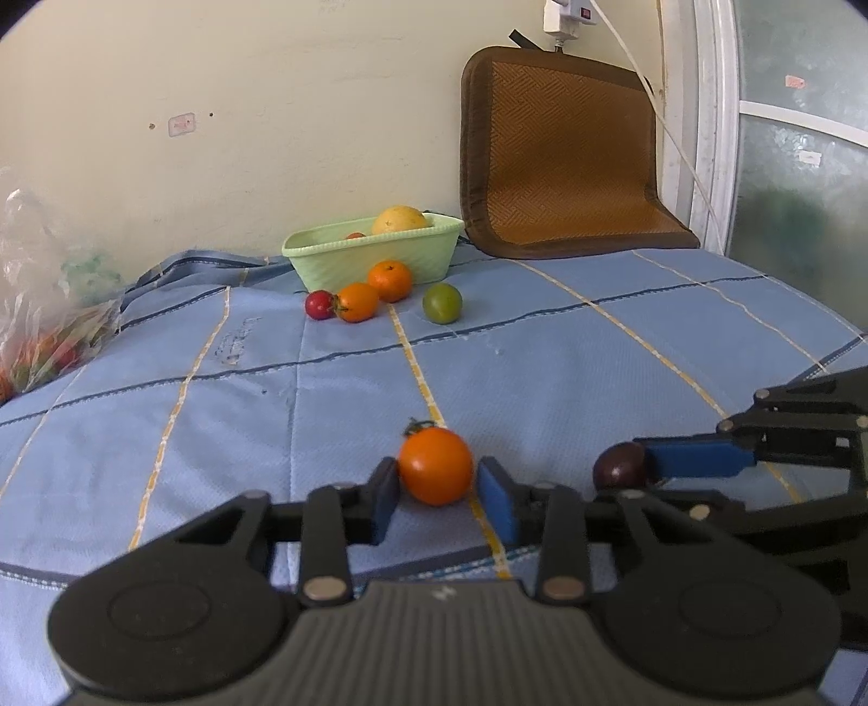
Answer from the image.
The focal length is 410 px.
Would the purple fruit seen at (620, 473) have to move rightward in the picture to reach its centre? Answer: no
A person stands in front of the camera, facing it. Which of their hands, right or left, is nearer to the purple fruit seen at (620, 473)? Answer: left
